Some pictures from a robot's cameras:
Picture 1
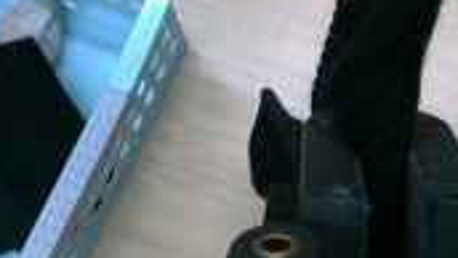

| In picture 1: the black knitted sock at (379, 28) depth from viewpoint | 8.8 cm |
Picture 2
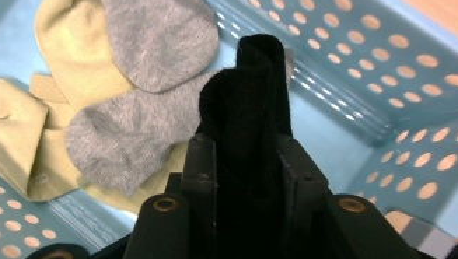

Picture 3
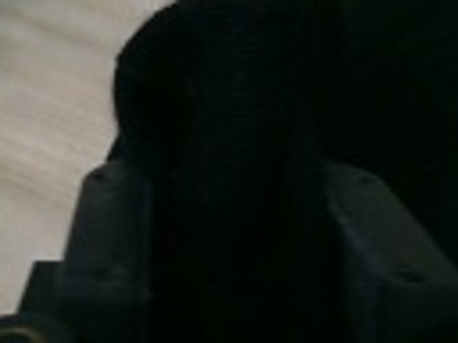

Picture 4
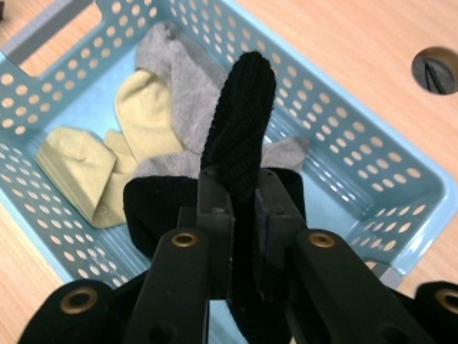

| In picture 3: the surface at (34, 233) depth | 16.6 cm |
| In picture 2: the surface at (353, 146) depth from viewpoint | 20.2 cm |
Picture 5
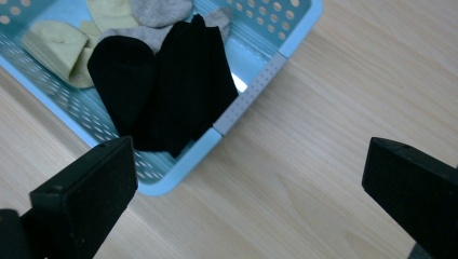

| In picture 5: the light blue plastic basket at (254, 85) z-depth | 17.4 cm |
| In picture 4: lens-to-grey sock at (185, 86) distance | 27.1 cm |
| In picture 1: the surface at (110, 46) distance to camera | 34.3 cm |
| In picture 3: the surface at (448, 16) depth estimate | 14.3 cm |
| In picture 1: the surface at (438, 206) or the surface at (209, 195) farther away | The surface at (209, 195) |
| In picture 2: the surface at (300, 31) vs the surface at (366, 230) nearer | The surface at (366, 230) |
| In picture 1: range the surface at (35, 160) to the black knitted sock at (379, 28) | 23.7 cm |
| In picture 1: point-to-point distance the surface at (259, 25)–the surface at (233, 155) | 7.8 cm |
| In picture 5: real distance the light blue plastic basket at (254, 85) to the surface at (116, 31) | 17.5 cm |
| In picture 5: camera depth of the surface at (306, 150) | 24.7 cm |
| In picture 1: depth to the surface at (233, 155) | 31.9 cm |
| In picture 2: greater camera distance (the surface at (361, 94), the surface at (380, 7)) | The surface at (361, 94) |
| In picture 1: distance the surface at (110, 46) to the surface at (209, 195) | 10.4 cm |
